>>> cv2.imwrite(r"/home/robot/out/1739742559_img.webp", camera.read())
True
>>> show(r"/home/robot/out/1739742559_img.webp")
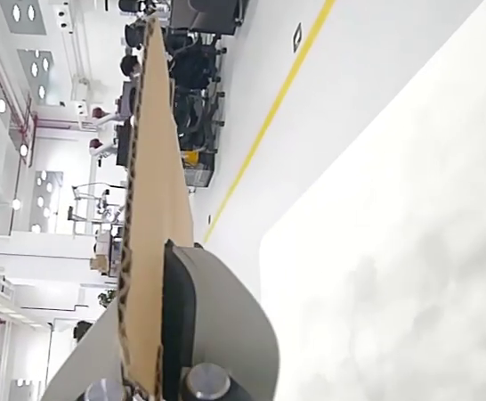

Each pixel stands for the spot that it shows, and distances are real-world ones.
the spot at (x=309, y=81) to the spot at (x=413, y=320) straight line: 1.83 m
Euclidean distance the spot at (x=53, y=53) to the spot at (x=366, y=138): 7.04 m
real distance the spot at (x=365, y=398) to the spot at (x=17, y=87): 7.53 m
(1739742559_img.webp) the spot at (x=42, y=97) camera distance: 6.83 m
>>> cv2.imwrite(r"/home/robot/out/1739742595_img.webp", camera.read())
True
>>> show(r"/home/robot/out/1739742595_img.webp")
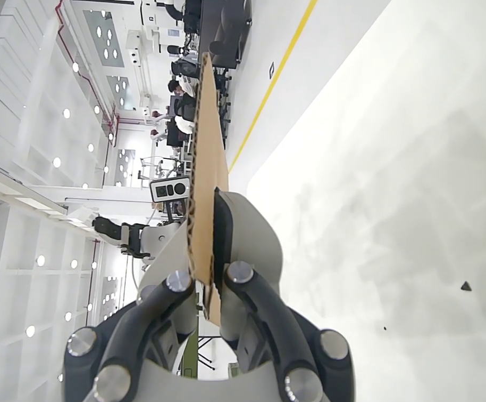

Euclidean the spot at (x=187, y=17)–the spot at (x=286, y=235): 3.01 m
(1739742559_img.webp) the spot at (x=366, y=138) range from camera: 0.47 m
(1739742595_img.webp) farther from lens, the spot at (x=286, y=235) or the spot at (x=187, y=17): The spot at (x=187, y=17)
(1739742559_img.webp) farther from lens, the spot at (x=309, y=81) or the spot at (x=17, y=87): The spot at (x=17, y=87)
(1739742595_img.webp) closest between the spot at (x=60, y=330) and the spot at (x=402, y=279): The spot at (x=402, y=279)
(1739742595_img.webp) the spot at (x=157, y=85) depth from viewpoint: 6.01 m
